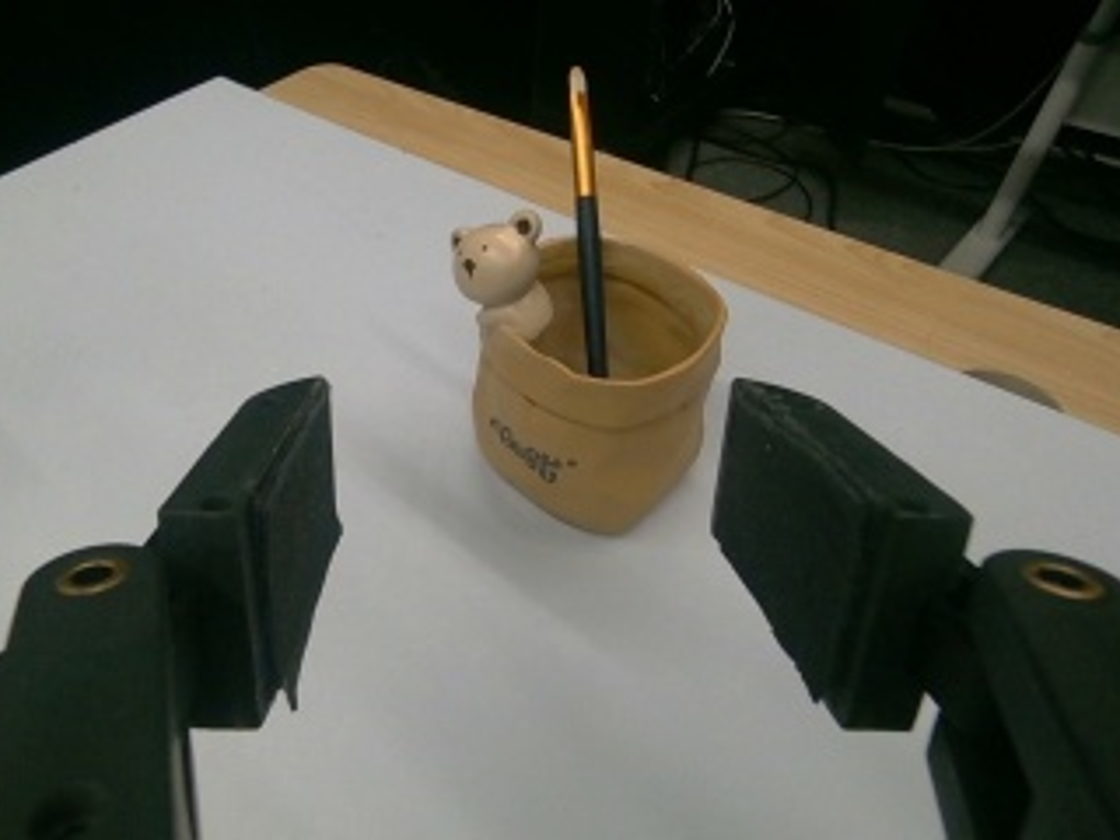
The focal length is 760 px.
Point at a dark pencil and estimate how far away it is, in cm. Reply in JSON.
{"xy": [589, 239], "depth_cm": 25.2}
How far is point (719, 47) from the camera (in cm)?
175.7
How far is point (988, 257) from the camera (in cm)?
145.0
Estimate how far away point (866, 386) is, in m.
0.315
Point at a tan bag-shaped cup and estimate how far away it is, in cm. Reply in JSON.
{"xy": [589, 442], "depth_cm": 23.7}
